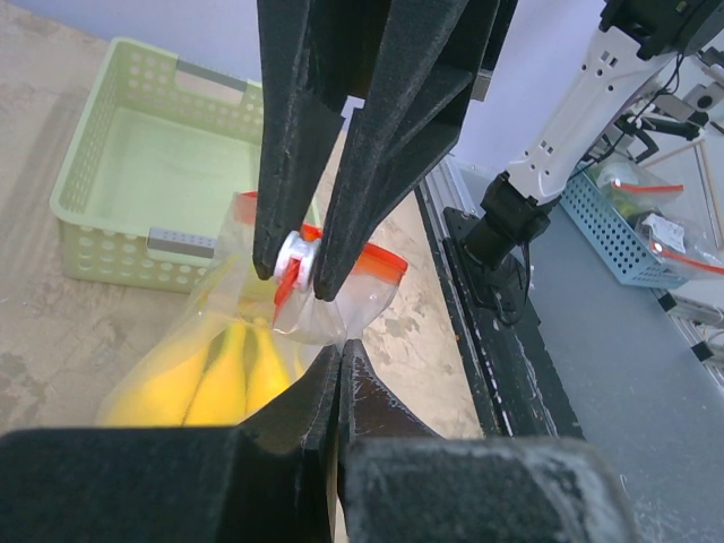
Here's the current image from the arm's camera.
Prompt: What's nearer the camera in this picture, the surface at column 554, row 283 or the surface at column 631, row 43? Answer in a sentence.
Response: Looking at the surface at column 554, row 283 and the surface at column 631, row 43, what sits nearer the lens is the surface at column 631, row 43.

Prompt: Estimate how far the surface at column 387, row 174 lies from the surface at column 631, row 43 in the physical scene. A rough figure will do. Answer in a sentence.
Response: From the surface at column 631, row 43 to the surface at column 387, row 174 it is 397 millimetres.

Prompt: Which one is closer up, the surface at column 354, row 194 or the surface at column 387, row 174? Answer in a sentence.
Response: Of the surface at column 354, row 194 and the surface at column 387, row 174, the shallower in depth is the surface at column 354, row 194.

Prompt: Say which is nearer to the lens: the surface at column 77, row 35 or the surface at column 539, row 84. Answer in a sentence.
Response: Of the surface at column 77, row 35 and the surface at column 539, row 84, the camera is closer to the surface at column 77, row 35.

Prompt: What's the camera depth reading for the surface at column 259, row 465? A rough figure will do. Answer in a sentence.
Response: Seen from the camera, the surface at column 259, row 465 lies at a depth of 41 millimetres.

Prompt: I'd like to know the distance between the surface at column 539, row 84 and the surface at column 259, row 465. A rough figure will do. Answer in a sentence.
Response: The distance separating the surface at column 539, row 84 and the surface at column 259, row 465 is roughly 881 millimetres.

